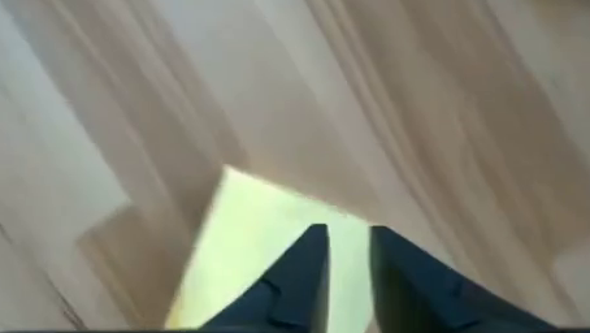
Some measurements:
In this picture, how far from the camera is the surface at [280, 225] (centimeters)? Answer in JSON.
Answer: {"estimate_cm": 17.4}
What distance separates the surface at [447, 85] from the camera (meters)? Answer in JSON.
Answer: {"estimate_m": 0.165}
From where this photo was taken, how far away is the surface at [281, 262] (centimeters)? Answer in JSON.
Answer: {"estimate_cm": 8.1}
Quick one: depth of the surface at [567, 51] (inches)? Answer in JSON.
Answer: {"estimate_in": 6.3}
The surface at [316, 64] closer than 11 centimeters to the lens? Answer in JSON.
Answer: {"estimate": false}
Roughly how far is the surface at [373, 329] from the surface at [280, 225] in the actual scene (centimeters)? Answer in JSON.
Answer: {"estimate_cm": 5.9}
